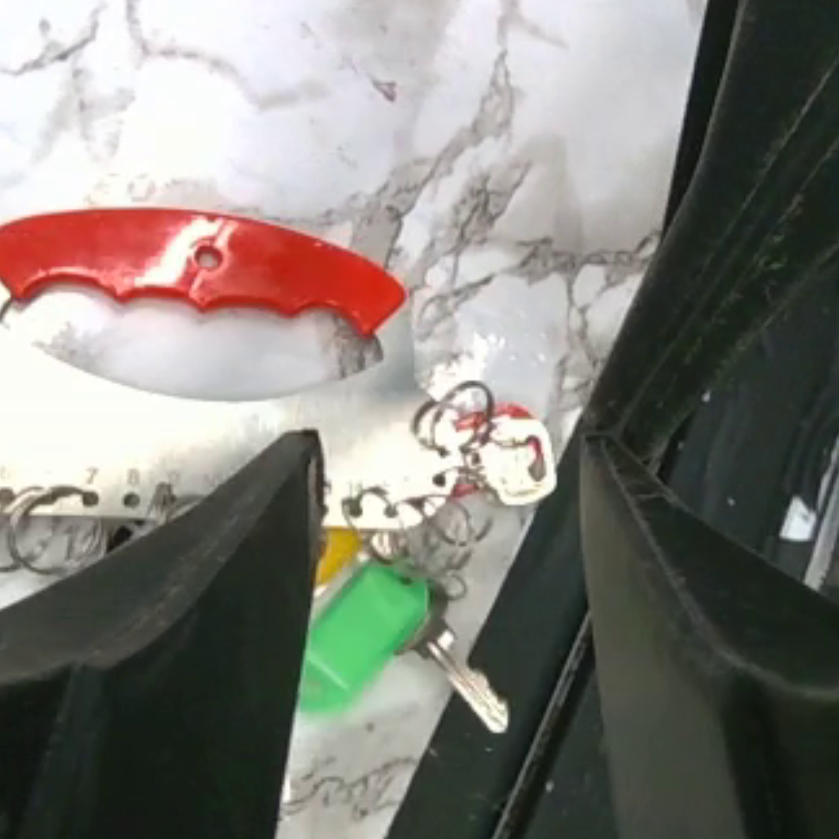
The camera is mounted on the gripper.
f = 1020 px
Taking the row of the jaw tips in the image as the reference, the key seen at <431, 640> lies below it.
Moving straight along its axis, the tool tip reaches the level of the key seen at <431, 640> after 38 mm.
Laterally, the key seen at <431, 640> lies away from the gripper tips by 12 mm to the left.
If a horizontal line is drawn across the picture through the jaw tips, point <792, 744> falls below it.
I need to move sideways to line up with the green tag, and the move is 25 mm to the left.
